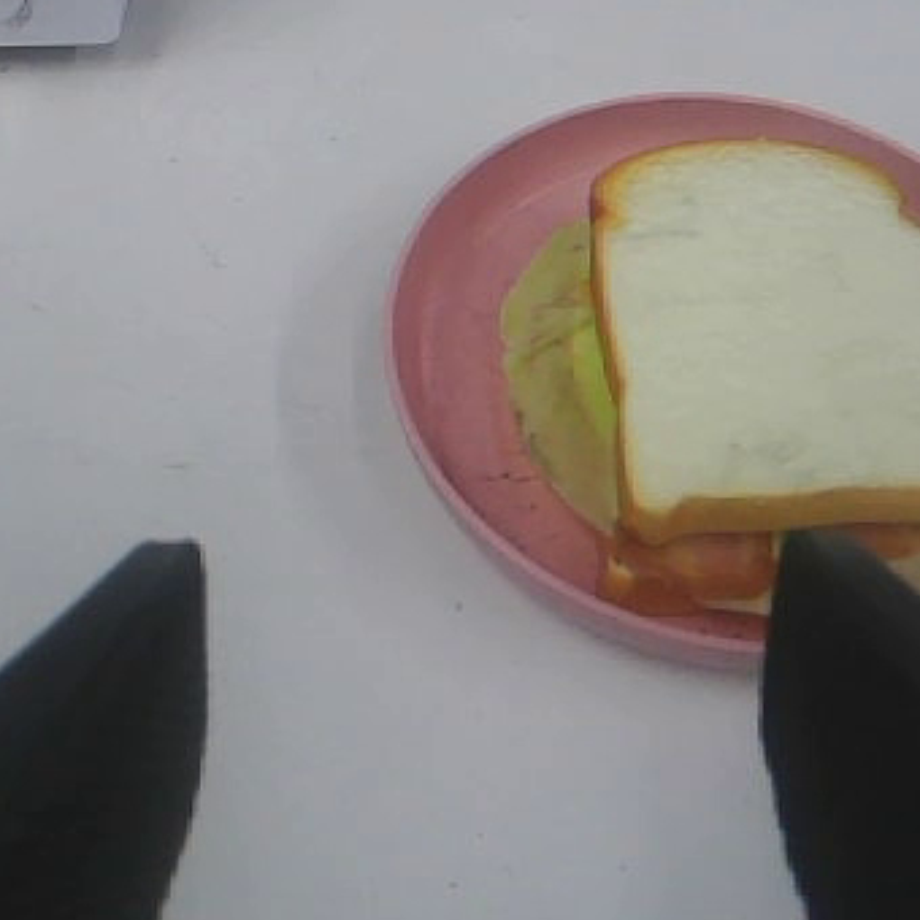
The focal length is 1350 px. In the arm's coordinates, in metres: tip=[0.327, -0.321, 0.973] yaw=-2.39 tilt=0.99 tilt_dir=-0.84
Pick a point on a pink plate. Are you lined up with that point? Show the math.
Pink plate: at (464, 266)
Spot straight below the gripper: below the image
Gap right in the image ~ 0.007 m
Gap up in the image ~ 0.220 m
Image right, in the arm's axes = (cos(yaw), sin(yaw)) = (cos(-2.39), sin(-2.39)) = (-0.731, -0.683)
Image up, in the arm's axes = (-sin(yaw), cos(yaw)) = (0.683, -0.731)
Move = gap right * image right + gap up * image up = 0.007 * (-0.731, -0.683) + 0.220 * (0.683, -0.731) = (0.145, -0.166) m
New position = tip + move = (0.327, -0.321) + (0.145, -0.166) = (0.472, -0.487) m
Length of the move = sqrt(0.145**2 + (-0.166)**2) = 0.220 m
Lined up (within 0.02 m)? 0.220 >= 0.02, so no
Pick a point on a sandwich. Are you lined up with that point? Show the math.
Sandwich: at (786, 366)
Spot straight below the gripper: below the image
Gap right in the image ~ 0.093 m
Gap up in the image ~ 0.152 m
Image right, in the arm's axes = (cos(yaw), sin(yaw)) = (cos(-2.39), sin(-2.39)) = (-0.731, -0.683)
Image up, in the arm's axes = (-sin(yaw), cos(yaw)) = (0.683, -0.731)
Move = gap right * image right + gap up * image up = 0.093 * (-0.731, -0.683) + 0.152 * (0.683, -0.731) = (0.036, -0.175) m
New position = tip + move = (0.327, -0.321) + (0.036, -0.175) = (0.363, -0.496) m
Length of the move = sqrt(0.036**2 + (-0.175)**2) = 0.179 m
Lined up (within 0.02 m)? 0.179 >= 0.02, so no
